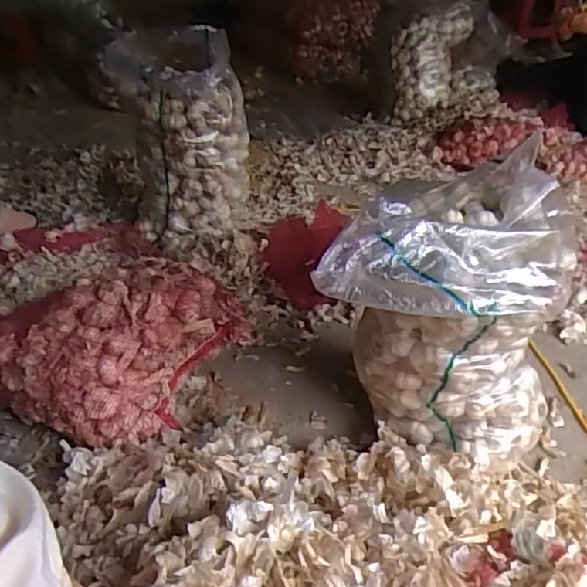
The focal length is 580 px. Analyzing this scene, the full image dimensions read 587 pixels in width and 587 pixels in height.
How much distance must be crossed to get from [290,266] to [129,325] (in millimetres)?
523

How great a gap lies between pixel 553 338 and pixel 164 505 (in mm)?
948

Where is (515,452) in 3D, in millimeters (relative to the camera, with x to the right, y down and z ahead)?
(358, 256, 937)

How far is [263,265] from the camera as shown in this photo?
137.8cm

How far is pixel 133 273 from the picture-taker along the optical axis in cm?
100.1

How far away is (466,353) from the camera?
0.806 metres

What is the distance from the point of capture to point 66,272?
1254mm

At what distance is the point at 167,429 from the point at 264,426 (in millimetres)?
171

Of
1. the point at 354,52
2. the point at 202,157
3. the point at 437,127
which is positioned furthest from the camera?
the point at 354,52

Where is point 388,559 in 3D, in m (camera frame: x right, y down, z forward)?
(0.128, 0.357, 0.779)

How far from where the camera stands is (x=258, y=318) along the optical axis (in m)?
1.292

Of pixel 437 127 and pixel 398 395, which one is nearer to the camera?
pixel 398 395

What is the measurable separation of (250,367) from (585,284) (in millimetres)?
880

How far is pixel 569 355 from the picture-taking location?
1288 mm

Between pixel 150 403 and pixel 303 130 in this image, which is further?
pixel 303 130

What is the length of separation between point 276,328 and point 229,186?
0.382 metres

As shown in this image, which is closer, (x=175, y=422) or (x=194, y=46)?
(x=175, y=422)

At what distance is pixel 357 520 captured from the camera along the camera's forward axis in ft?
2.725

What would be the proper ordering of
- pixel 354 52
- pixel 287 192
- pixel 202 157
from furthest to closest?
1. pixel 354 52
2. pixel 287 192
3. pixel 202 157

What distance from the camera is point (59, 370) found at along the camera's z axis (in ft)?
3.016

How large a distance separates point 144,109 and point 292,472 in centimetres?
83.1

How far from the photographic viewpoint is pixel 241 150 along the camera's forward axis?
1.394 meters

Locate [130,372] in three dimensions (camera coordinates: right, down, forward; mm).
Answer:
(-262, 127, 932)
